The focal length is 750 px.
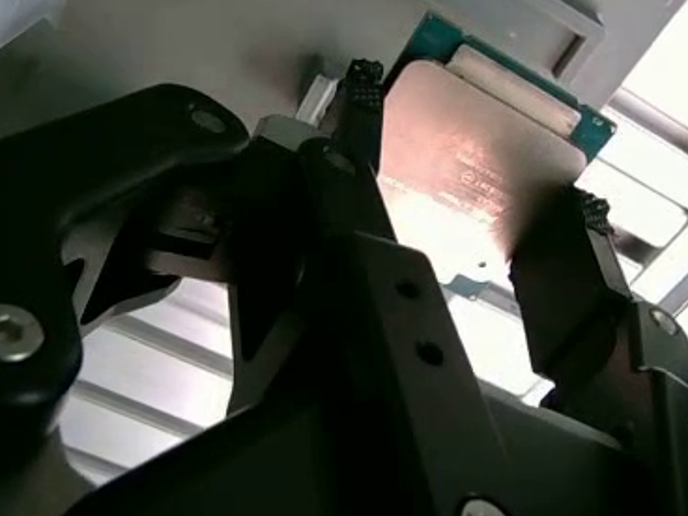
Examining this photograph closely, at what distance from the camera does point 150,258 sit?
4.17 inches

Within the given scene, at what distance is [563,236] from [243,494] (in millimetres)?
94

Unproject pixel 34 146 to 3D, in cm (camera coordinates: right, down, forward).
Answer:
(-3.6, -1.3, 9.0)

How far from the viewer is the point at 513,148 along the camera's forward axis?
0.14 m

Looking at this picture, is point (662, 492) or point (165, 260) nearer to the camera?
point (662, 492)

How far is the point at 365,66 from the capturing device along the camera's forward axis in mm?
142

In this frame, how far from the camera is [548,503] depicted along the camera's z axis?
0.08 metres

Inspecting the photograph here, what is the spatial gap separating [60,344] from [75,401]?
247mm

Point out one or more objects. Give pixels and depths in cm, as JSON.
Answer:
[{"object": "cpu", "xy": [481, 167], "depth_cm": 14.4}]

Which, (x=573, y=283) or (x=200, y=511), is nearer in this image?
(x=200, y=511)

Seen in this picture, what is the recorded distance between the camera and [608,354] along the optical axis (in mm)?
117

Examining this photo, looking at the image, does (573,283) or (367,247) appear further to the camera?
(573,283)

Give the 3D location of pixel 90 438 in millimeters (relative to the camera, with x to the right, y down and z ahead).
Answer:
(-101, 72, 312)

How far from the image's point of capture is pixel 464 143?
0.463 ft

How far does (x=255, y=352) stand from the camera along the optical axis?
104 mm

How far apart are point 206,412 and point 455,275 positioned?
0.551 feet

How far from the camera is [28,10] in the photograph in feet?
0.61

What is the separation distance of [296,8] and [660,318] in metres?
0.13
